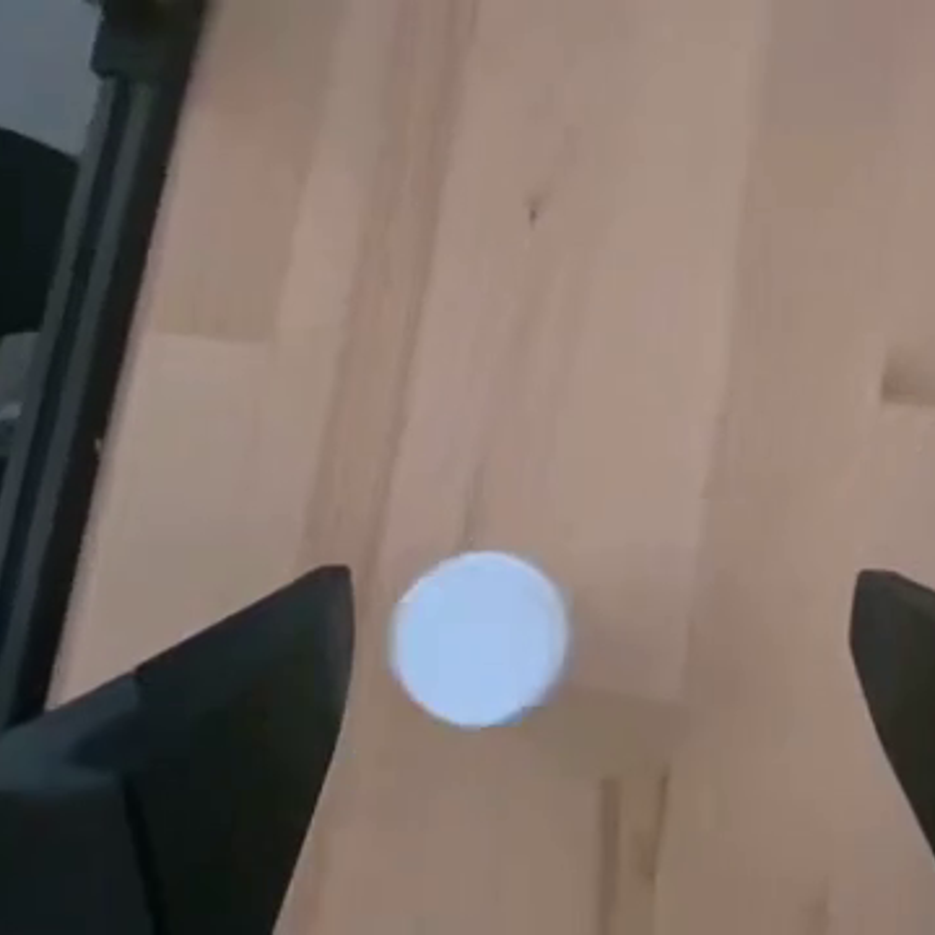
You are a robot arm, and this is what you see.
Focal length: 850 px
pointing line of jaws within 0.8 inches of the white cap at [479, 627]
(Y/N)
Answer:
N.
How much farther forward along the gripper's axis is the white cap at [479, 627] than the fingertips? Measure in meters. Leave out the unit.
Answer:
0.066
